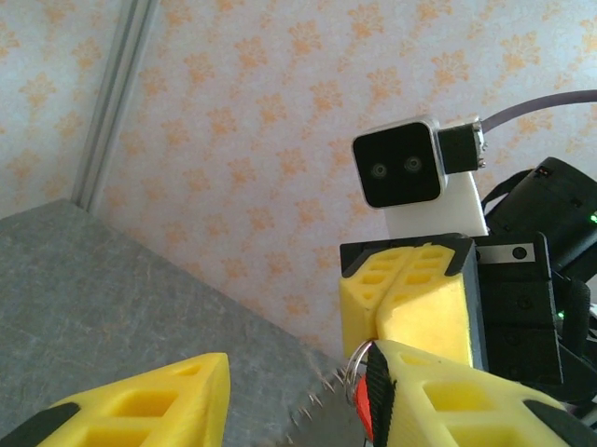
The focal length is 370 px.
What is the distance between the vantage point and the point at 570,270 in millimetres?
233

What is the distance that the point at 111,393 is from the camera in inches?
2.72

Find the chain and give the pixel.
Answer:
(353,371)

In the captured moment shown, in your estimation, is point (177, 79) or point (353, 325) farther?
point (177, 79)

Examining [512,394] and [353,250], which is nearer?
[512,394]

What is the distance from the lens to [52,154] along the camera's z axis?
62.1 centimetres

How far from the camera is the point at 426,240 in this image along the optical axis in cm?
17.6

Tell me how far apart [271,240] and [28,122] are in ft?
1.409

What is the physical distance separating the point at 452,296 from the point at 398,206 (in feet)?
0.258

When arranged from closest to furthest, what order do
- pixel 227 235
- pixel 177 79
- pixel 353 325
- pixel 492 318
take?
pixel 353 325 → pixel 492 318 → pixel 177 79 → pixel 227 235

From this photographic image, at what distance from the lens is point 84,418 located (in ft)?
0.199

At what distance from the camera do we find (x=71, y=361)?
45.7 cm

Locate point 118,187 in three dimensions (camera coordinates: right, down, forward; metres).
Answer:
(-0.352, -0.074, 0.735)

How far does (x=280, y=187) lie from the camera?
66.1cm

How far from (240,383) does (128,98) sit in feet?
1.739

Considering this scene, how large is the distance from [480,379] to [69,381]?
0.503 m

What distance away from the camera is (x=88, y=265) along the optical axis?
59.9cm

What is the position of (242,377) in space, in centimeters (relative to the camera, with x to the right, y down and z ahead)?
(-8.0, 23.7, 56.4)
